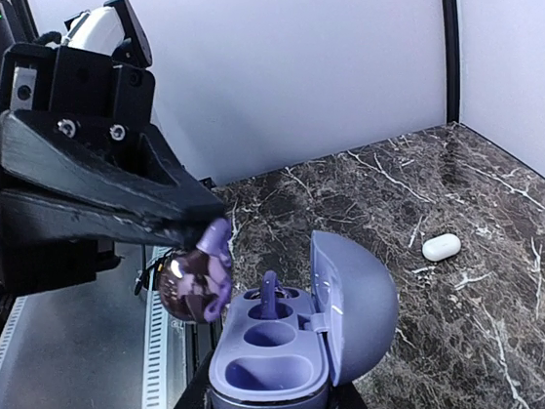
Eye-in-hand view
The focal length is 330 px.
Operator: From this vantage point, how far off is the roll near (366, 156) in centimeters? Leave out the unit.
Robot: Not in view.
Operator: Which is further into the scene, point (326, 172) or the open charging case near (356, 301)?
Robot: point (326, 172)
Operator: Give a pixel on the bench, and its distance along the optical axis in centimeters.
Robot: (512, 282), 40.4 centimeters
Operator: Can you tell how far point (520, 368) is from the camera in centimeters? Leave out the unit.
Robot: 30.3
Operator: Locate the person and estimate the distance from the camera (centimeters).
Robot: No person in view.
